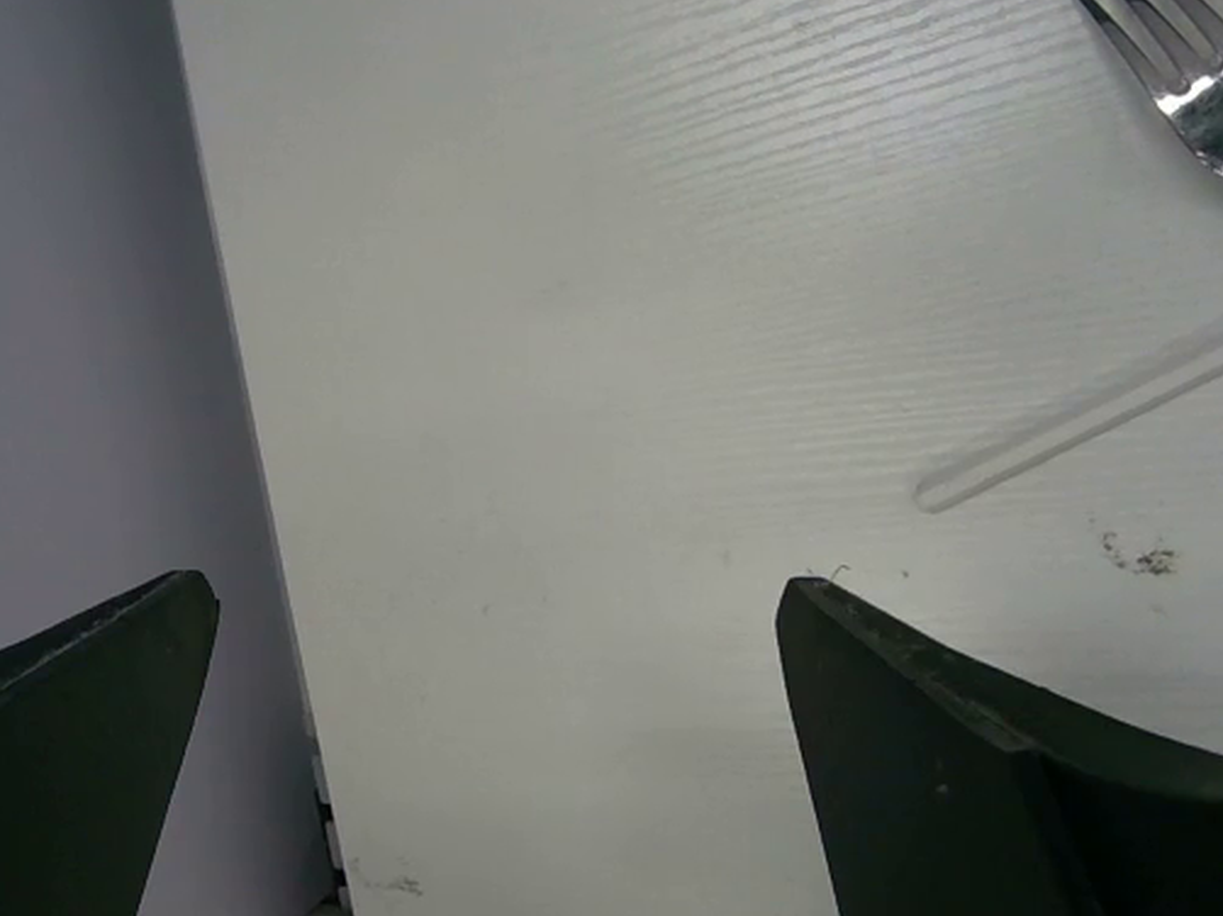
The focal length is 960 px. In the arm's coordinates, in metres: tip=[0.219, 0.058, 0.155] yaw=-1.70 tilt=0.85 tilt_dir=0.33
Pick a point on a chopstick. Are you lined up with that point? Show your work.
Chopstick: pixel (1121, 405)
Spot straight below the gripper: (739, 483)
Offset right in the picture ≈ 0.094 m
Offset up in the picture ≈ 0.026 m
Picture right, in the arm's axes = (cos(yaw), sin(yaw)) = (cos(-1.70), sin(-1.70)) = (-0.129, -0.992)
Picture up, in the arm's axes = (-sin(yaw), cos(yaw)) = (0.992, -0.129)
Move = offset right × picture right + offset up × picture up = 0.094 × (-0.129, -0.992) + 0.026 × (0.992, -0.129) = (0.014, -0.097) m
Goal = tip + move = (0.219, 0.058) + (0.014, -0.097) = (0.233, -0.039) m
Length of the move = √(0.014² + (-0.097)²) = 0.098 m
Lined up (within 0.02 m)? 0.098 ≥ 0.02, so no
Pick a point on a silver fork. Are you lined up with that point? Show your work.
Silver fork: pixel (1207, 59)
Spot straight below the gripper: (739, 483)
Offset right in the picture ≈ 0.104 m
Offset up in the picture ≈ 0.104 m
Picture right, in the arm's axes = (cos(yaw), sin(yaw)) = (cos(-1.70), sin(-1.70)) = (-0.129, -0.992)
Picture up, in the arm's axes = (-sin(yaw), cos(yaw)) = (0.992, -0.129)
Move = offset right × picture right + offset up × picture up = 0.104 × (-0.129, -0.992) + 0.104 × (0.992, -0.129) = (0.090, -0.117) m
Goal = tip + move = (0.219, 0.058) + (0.090, -0.117) = (0.309, -0.059) m
Length of the move = √(0.090² + (-0.117)²) = 0.148 m
Lined up (within 0.02 m)? 0.148 ≥ 0.02, so no
